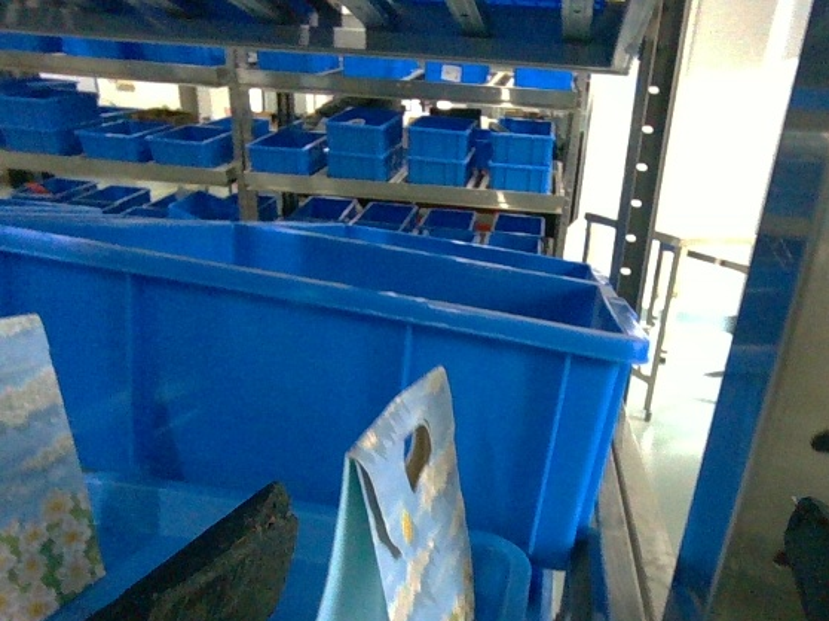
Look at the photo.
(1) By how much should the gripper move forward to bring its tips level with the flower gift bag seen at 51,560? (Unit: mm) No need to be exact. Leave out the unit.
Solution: 139
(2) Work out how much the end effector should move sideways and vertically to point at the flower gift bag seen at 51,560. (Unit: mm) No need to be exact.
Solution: left: 244, then down: 174
